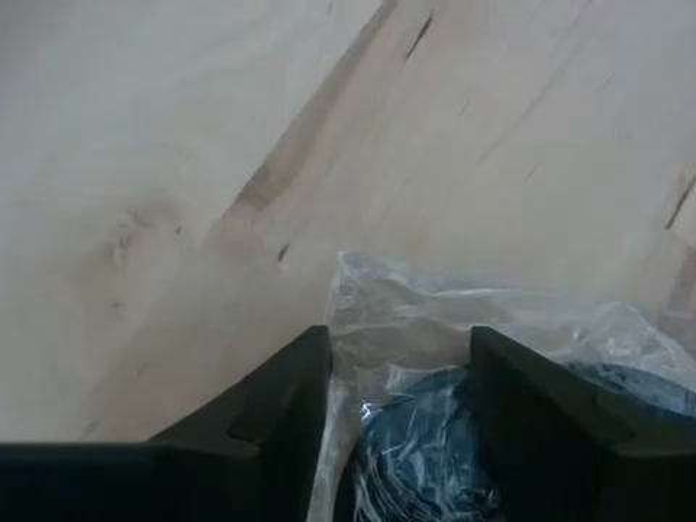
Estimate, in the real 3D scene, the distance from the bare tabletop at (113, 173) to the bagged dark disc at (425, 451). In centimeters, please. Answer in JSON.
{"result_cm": 9.1}
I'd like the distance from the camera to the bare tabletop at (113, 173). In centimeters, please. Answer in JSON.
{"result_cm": 10.6}
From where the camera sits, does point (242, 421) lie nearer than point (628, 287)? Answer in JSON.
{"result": true}
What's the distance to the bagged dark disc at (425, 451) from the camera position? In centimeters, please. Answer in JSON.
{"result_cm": 9.8}
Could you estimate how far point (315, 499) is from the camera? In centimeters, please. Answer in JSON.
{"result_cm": 10.0}
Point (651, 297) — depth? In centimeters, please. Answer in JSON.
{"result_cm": 10.9}
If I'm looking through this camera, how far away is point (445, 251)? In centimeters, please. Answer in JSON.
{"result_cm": 10.7}
